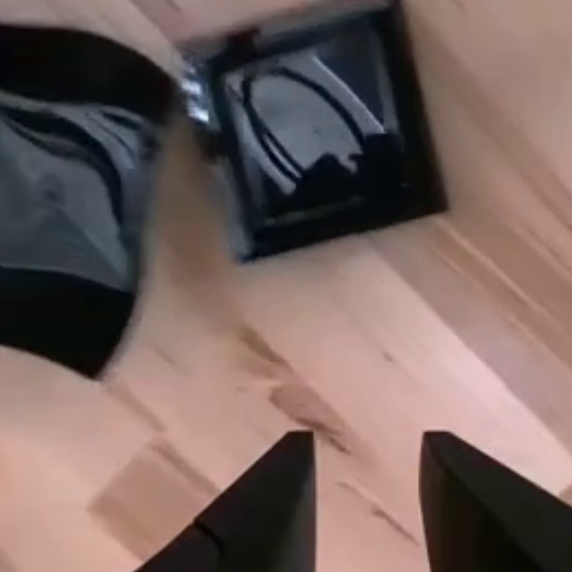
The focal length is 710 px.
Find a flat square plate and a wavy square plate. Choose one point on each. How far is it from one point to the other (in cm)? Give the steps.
Flat square plate: at (314, 121), depth ≈ 19.5 cm
Wavy square plate: at (12, 202), depth ≈ 21.2 cm
Difference across the image ≈ 9.3 cm
Depth difference = 21.2 - 19.5 = 1.7 cm
Total distance = √(difference across the image² + depth difference²) = √(9.3² + 1.7²) = 9.5 cm
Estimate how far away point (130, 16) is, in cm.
20.5
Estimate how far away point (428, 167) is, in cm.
19.9
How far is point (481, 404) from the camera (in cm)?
21.9
